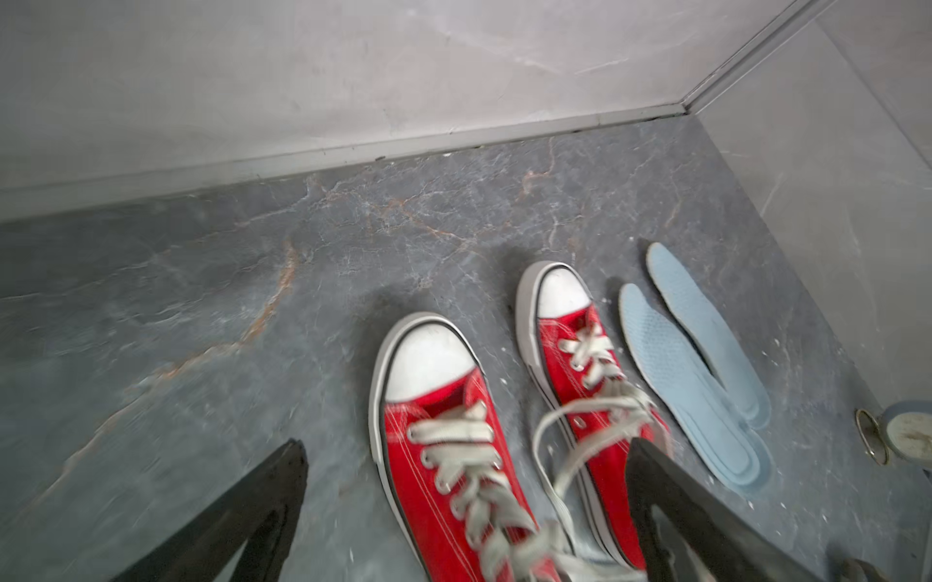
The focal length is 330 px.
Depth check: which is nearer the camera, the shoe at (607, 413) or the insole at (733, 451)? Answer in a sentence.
Out of the shoe at (607, 413) and the insole at (733, 451), closest to the camera is the shoe.
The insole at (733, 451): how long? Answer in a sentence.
In real life, the insole at (733, 451) is about 10.2 inches long.
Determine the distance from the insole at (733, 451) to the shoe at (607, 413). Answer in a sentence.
From the insole at (733, 451) to the shoe at (607, 413) it is 9.2 inches.
